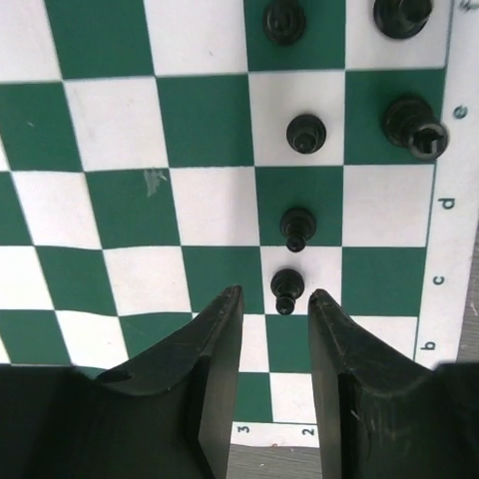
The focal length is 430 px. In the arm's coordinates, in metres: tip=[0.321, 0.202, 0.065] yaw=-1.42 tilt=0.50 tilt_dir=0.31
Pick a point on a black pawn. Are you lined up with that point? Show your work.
Black pawn: pixel (287, 281)
Going straight down, the gripper lands at: (283, 243)
Gap right in the image ≈ 0.002 m
Gap up in the image ≈ -0.018 m
Image right, in the arm's axes = (cos(yaw), sin(yaw)) = (cos(-1.42), sin(-1.42)) = (0.150, -0.989)
Image up, in the arm's axes = (-sin(yaw), cos(yaw)) = (0.989, 0.150)
Move = gap right * image right + gap up * image up = 0.002 * (0.150, -0.989) + (-0.018) * (0.989, 0.150) = (-0.018, -0.005) m
Target = tip + move = (0.321, 0.202) + (-0.018, -0.005) = (0.303, 0.197) m
Length of the move = sqrt((-0.018)^2 + (-0.005)^2) = 0.019 m
Lined up (within 0.02 m)? 0.019 < 0.02, so yes
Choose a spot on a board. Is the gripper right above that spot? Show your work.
Board: pixel (108, 172)
Going straight down, the gripper lands at: (283, 243)
Gap right in the image ≈ -0.076 m
Gap up in the image ≈ 0.032 m
Image right, in the arm's axes = (cos(yaw), sin(yaw)) = (cos(-1.42), sin(-1.42)) = (0.150, -0.989)
Image up, in the arm's axes = (-sin(yaw), cos(yaw)) = (0.989, 0.150)
Move = gap right * image right + gap up * image up = -0.076 * (0.150, -0.989) + 0.032 * (0.989, 0.150) = (0.020, 0.080) m
Target = tip + move = (0.321, 0.202) + (0.020, 0.080) = (0.341, 0.282) m
Length of the move = sqrt(0.020^2 + 0.080^2) = 0.082 m
Lined up (within 0.02 m)? 0.082 >= 0.02, so no
